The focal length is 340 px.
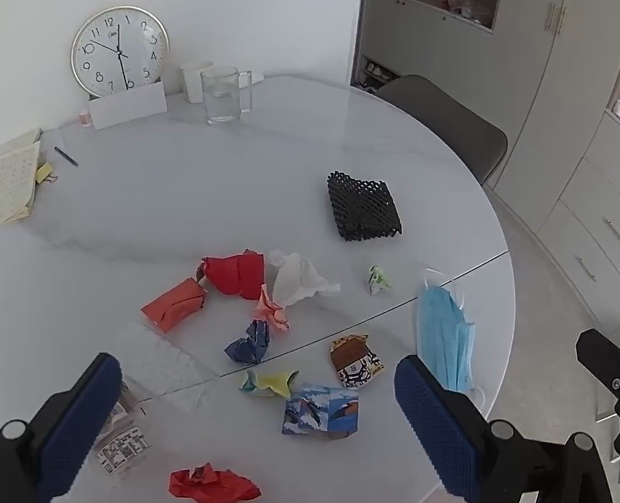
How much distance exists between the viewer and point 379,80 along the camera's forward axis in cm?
254.4

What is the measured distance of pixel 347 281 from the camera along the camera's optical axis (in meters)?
0.457

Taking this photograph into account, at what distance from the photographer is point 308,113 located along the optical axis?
29.94 inches

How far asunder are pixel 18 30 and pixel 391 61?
2.455 metres

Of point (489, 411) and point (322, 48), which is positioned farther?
point (322, 48)

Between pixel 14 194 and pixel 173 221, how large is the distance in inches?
15.04

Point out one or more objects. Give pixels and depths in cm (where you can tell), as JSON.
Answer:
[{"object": "black foam net", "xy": [364, 206]}, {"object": "white tissue", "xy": [297, 277], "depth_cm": 41.7}, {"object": "brown printed wrapper", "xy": [356, 360], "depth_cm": 35.6}, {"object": "blue patterned box", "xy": [322, 412], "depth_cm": 29.9}, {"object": "grey chair", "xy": [445, 126], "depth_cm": 75.8}, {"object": "round white table", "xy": [45, 296], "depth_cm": 36.7}]

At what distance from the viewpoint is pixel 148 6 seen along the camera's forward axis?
0.581 m

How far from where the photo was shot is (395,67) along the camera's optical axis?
2.258m

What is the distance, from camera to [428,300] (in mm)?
425

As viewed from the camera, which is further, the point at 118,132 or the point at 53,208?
the point at 118,132

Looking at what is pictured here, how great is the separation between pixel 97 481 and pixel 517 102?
218.2 centimetres

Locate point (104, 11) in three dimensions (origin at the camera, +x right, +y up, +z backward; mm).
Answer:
(-441, 581, -523)

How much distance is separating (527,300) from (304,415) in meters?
1.583

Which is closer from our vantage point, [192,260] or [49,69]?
[192,260]

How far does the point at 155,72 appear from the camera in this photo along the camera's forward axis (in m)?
0.671

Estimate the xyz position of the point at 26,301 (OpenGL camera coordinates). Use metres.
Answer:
(-0.405, -0.068, -0.353)

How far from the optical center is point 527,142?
154.0 centimetres
